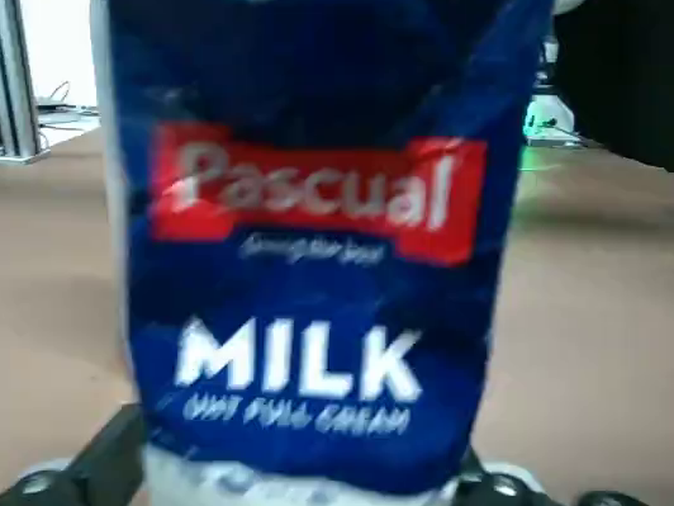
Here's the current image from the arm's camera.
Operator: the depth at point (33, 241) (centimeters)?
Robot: 46.3 centimeters
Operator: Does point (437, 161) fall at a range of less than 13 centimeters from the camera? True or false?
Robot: true
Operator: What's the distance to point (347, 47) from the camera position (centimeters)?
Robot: 6.7 centimeters
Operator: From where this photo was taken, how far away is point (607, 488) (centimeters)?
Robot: 24.4 centimeters
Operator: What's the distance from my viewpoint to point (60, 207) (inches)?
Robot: 22.0 inches
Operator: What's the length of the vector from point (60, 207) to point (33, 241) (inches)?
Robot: 4.3 inches
